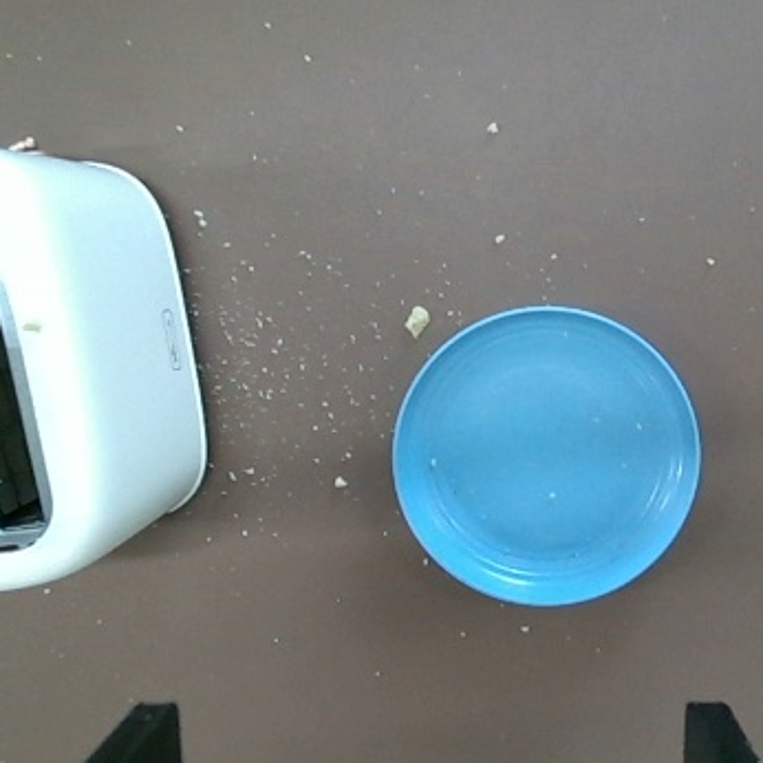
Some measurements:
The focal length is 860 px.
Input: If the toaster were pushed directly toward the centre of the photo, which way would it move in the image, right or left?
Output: right
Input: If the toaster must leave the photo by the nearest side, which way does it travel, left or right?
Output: left
